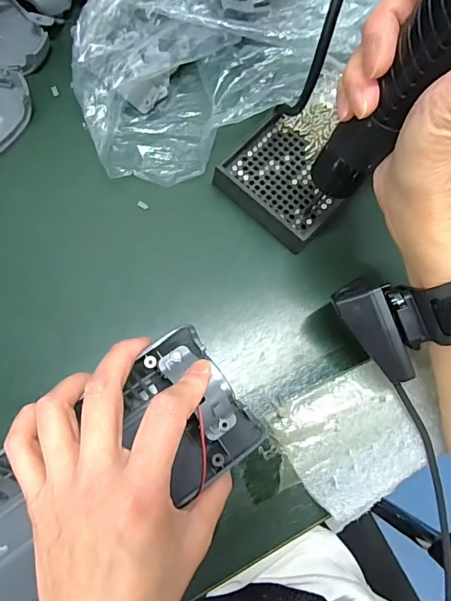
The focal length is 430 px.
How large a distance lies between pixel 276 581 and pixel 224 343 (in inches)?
9.40

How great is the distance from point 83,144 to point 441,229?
26.8cm

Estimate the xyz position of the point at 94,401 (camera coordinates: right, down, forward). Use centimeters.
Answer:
(-6.8, 5.3, 22.0)

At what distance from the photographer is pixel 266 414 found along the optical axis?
307 millimetres

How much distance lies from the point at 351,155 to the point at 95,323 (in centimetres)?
20.4

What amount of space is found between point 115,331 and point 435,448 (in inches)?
9.54

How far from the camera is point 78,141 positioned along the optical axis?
1.150ft

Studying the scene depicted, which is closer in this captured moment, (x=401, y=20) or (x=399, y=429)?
(x=401, y=20)

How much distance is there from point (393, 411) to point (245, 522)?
0.423 ft

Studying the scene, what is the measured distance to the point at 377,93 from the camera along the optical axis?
0.228 metres

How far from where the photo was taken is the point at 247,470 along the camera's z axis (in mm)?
297

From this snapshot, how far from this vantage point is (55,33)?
0.379 m

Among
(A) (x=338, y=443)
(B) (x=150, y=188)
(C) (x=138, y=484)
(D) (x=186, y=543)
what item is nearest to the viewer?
(C) (x=138, y=484)

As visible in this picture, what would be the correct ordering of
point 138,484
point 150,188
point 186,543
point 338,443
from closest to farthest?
point 138,484
point 186,543
point 338,443
point 150,188

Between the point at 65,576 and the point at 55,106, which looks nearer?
the point at 65,576

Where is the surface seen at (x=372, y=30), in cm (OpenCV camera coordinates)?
(6.8, -12.6, 21.5)

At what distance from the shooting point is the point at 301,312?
1.090 ft

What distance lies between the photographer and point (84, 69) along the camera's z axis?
340 mm

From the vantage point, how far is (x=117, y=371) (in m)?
0.232

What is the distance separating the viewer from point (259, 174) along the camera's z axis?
34.8 centimetres

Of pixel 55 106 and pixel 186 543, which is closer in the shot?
pixel 186 543

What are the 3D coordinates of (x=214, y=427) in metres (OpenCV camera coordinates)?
(-0.007, 0.077, 0.258)

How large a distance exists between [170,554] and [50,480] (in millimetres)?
71
